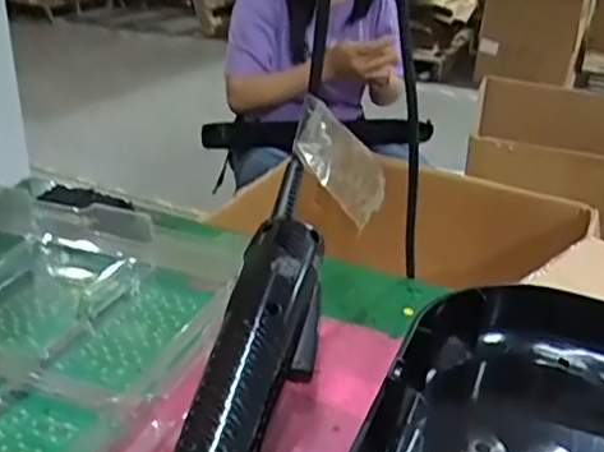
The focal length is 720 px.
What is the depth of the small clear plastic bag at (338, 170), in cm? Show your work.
Endpoints: (302, 116), (380, 207)
Real span ≈ 6.1 cm
Span in pixels = √((380 - 302)² + (207 - 116)²) = 120 px
Distance = focal length · real span / span in pixels = 720 · 6.1 / 120 = 36.6 cm
